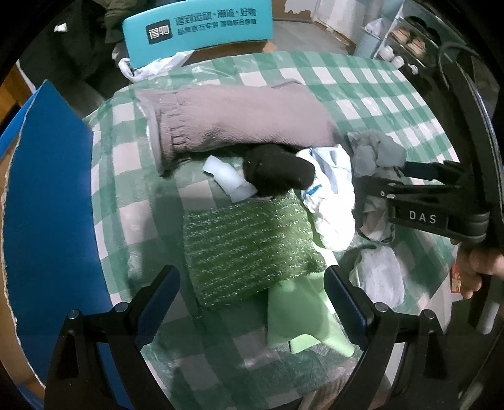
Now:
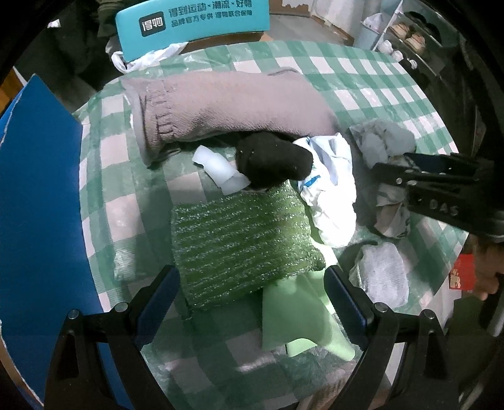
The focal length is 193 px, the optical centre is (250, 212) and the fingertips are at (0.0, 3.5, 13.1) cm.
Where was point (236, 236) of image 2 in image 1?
[244, 240]
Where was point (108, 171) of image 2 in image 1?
[121, 177]
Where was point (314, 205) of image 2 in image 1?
[316, 212]
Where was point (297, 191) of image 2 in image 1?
[300, 199]
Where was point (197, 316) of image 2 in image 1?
[207, 315]
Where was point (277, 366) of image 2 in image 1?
[281, 363]
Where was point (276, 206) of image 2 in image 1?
[281, 213]
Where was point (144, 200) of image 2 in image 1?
[156, 206]
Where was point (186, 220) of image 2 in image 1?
[197, 225]
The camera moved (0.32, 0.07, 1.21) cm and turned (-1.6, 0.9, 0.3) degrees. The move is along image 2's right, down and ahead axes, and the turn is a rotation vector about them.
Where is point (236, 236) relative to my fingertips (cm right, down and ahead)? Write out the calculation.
Same point in image 1: (244, 240)
Lens distortion: small
Corrected for the turn = (244, 240) rotated by (1.6, -0.9, -0.3) degrees = (241, 235)
Disparity in x = 241 - 236 = 5 px, too small to triangulate
Depth ≈ 13.6 cm
Right of the camera = (x - centre x) · depth / focal length = (236 - 250) · 13.6 / 193 = -1.0 cm
Down from the camera = (y - centre y) · depth / focal length = (236 - 212) · 13.6 / 193 = 1.7 cm
Offset = (right, down, depth) - fingertips = (-1.0, 1.7, 13.6) - (0.0, 3.5, 13.1) = (-1.0, -1.8, 0.5) cm
Is that point where the fingertips would close? maybe
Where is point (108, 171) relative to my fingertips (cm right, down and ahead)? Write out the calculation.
Same point in image 1: (121, 177)
Lens distortion: too large to triangulate
Depth ≈ 13.8 cm
Right of the camera ≈ -12.9 cm
Down from the camera ≈ -3.8 cm
Offset = (right, down, depth) - fingertips = (-12.9, -3.8, 13.8) - (0.0, 3.5, 13.1) = (-12.9, -7.3, 0.7) cm
Is that point where the fingertips would close? no
